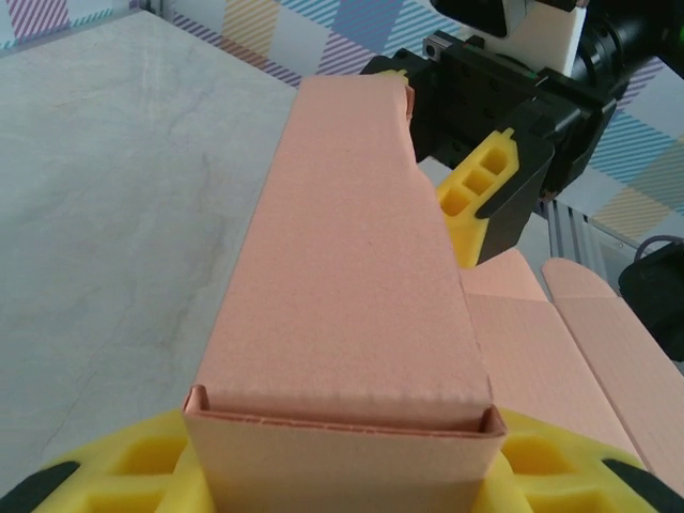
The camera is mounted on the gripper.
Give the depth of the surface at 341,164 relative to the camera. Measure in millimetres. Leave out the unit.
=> 101
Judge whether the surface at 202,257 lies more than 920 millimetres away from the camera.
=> No.
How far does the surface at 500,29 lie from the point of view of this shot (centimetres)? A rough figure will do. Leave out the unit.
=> 17
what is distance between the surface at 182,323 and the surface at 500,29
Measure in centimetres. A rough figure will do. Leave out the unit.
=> 29
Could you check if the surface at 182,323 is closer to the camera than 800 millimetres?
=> Yes.
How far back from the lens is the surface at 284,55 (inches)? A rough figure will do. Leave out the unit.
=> 27
